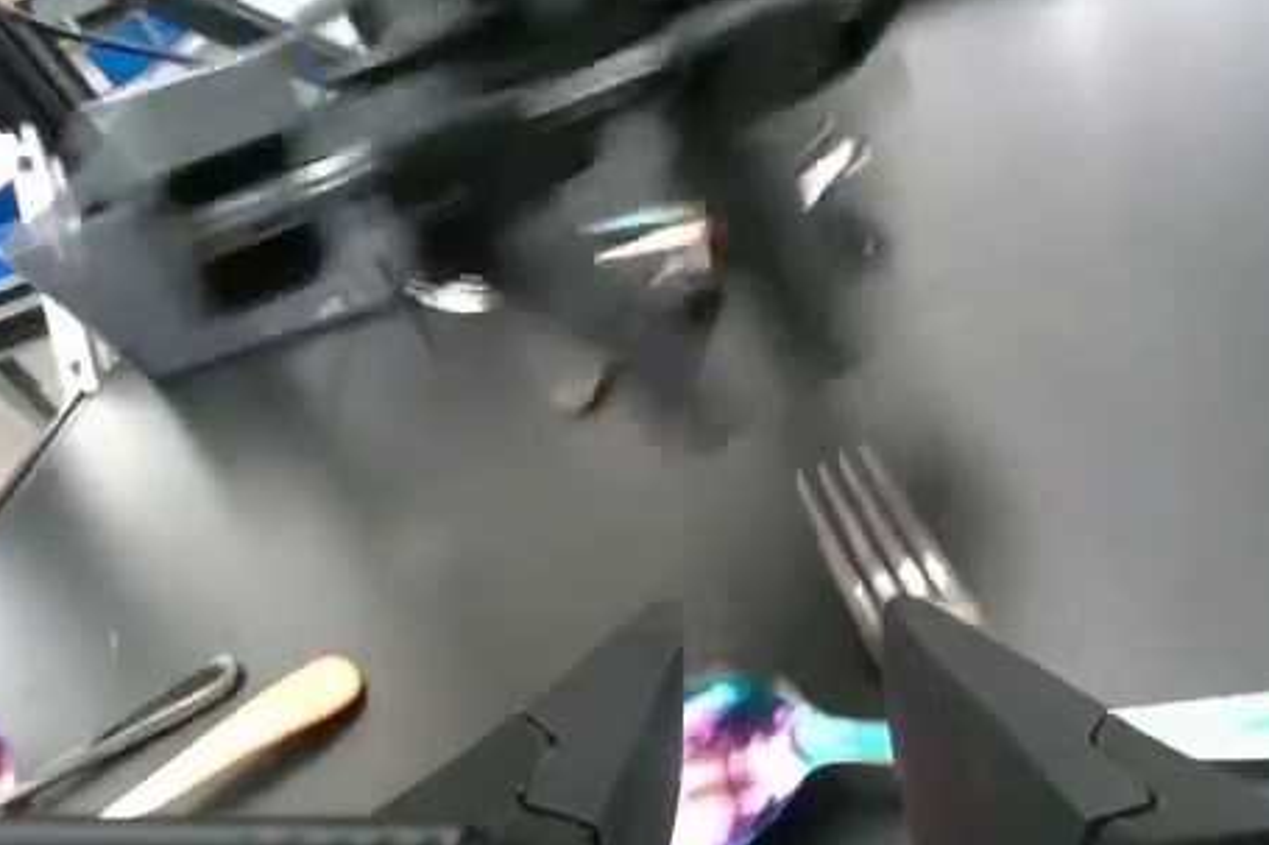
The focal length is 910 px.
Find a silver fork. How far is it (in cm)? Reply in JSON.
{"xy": [877, 559], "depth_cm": 23.0}
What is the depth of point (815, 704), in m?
0.205
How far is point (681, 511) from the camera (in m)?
0.267
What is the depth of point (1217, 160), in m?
0.306
